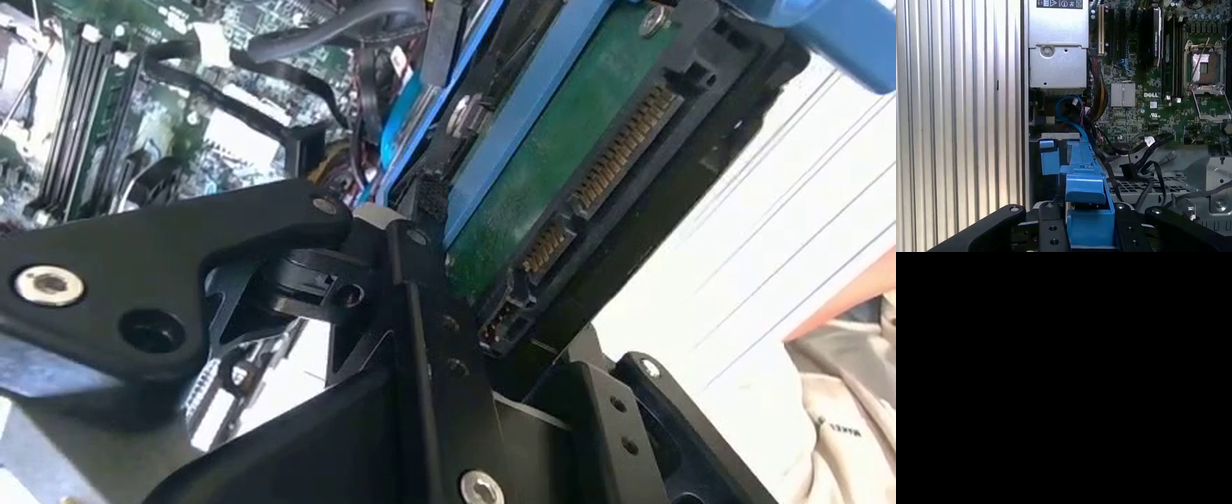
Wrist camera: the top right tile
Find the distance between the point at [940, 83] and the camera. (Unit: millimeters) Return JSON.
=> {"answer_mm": 384}
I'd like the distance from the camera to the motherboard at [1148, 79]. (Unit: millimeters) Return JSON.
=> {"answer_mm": 376}
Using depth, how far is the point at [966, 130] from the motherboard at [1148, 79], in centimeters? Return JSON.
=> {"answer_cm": 35.1}
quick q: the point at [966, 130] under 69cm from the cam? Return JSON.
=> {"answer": true}
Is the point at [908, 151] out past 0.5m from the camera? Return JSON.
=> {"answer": false}
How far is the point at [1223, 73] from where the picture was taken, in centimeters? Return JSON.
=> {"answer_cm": 38.2}
